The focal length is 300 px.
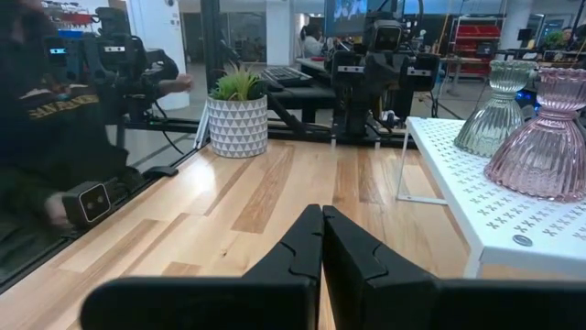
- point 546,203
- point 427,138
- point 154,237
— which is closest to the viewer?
point 546,203

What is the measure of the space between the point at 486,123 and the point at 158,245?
0.400 metres

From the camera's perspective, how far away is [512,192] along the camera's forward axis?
0.230 metres

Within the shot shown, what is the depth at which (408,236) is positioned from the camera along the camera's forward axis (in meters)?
0.400

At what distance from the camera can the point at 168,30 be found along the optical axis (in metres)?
3.402

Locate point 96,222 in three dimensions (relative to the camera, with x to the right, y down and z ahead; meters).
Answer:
(-0.272, 0.076, 0.403)

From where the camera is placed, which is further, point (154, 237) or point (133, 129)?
point (133, 129)

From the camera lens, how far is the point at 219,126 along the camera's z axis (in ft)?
2.066

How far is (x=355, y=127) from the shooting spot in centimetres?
73.6

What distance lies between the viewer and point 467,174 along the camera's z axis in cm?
25.6

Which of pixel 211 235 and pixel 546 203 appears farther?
pixel 211 235

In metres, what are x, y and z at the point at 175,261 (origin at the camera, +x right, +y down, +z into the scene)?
(-0.140, 0.111, 0.347)

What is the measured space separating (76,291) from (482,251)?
1.197 ft

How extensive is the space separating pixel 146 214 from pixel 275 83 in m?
0.732

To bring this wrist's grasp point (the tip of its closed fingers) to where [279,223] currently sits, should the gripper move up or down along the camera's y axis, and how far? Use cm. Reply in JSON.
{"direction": "down", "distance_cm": 6.2}

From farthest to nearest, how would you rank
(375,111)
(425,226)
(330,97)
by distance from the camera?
1. (330,97)
2. (375,111)
3. (425,226)

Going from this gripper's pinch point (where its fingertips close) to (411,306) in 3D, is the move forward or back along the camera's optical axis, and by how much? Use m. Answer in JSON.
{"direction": "back", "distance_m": 0.069}

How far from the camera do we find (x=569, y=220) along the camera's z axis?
19.3 cm

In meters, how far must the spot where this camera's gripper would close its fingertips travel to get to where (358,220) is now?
0.342

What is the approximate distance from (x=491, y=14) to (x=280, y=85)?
14.437ft

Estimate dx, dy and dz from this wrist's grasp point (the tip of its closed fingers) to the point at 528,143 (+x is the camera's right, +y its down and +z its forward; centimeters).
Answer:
(17.0, -3.7, 11.7)

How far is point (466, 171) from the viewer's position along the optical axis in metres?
0.263

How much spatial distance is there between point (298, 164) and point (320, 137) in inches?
6.21

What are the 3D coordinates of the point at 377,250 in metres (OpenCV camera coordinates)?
(0.019, 0.019, 0.069)

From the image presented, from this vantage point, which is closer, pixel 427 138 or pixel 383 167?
pixel 427 138

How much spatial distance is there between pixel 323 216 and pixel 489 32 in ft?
16.796

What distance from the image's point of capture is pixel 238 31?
3.945 meters
